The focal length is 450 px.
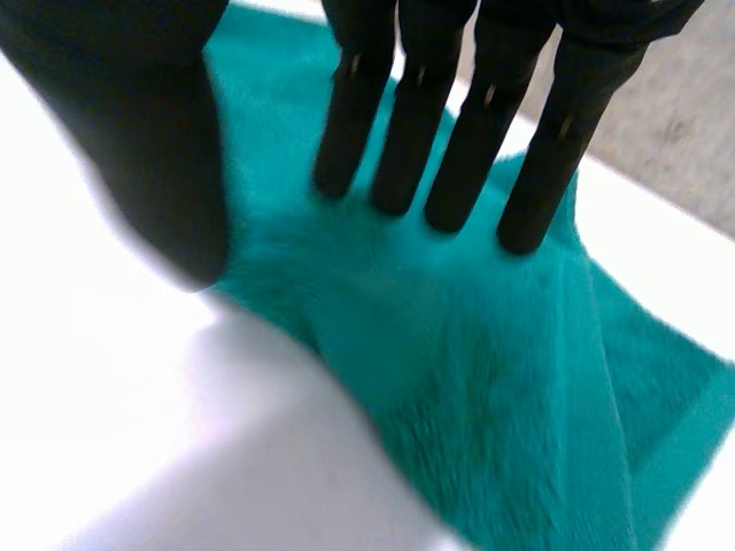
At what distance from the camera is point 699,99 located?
520 millimetres

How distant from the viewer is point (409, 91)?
131mm

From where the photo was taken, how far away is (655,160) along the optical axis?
1.847 ft

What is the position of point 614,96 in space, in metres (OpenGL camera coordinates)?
(0.321, 0.223, -0.571)

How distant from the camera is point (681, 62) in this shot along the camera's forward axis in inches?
20.48

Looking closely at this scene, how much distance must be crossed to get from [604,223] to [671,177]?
0.193 metres

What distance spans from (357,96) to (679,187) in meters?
0.576

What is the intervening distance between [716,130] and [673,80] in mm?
75

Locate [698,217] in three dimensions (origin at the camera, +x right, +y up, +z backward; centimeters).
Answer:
(40.6, 6.6, -54.2)

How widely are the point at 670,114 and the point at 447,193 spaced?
0.558 metres

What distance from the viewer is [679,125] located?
53.9 cm

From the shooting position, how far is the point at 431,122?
13.5 cm

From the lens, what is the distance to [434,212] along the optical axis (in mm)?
139

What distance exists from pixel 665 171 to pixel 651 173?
0.048 ft

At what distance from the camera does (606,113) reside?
0.583 m

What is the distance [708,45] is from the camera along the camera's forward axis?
0.503 metres

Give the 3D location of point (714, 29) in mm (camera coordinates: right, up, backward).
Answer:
(388, 268, -496)

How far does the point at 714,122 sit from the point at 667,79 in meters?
0.073
